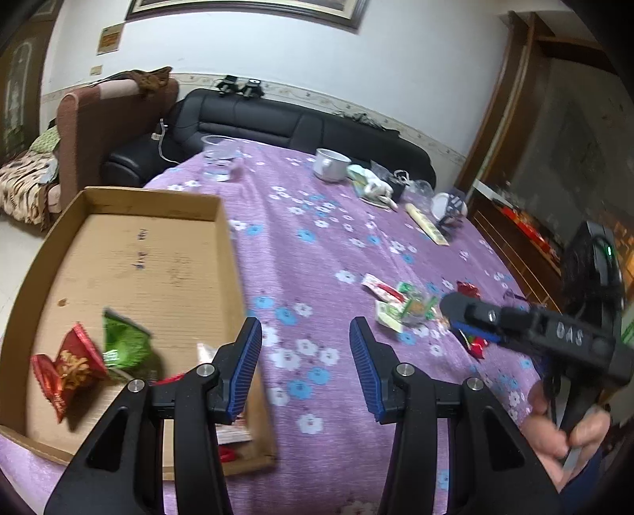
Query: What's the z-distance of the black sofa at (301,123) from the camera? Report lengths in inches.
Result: around 53.1 inches
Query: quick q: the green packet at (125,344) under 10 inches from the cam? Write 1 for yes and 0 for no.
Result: 1
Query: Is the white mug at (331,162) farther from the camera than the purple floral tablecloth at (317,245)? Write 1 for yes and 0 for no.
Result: 1
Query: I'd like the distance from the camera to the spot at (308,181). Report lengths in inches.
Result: around 21.2 inches
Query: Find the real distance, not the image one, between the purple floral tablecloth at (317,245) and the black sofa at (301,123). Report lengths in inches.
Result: around 51.1 inches
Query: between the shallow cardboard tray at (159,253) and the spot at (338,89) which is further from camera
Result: the spot at (338,89)
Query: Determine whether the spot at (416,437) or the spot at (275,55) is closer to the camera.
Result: the spot at (416,437)
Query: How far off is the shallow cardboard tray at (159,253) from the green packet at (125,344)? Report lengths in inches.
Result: around 5.3 inches
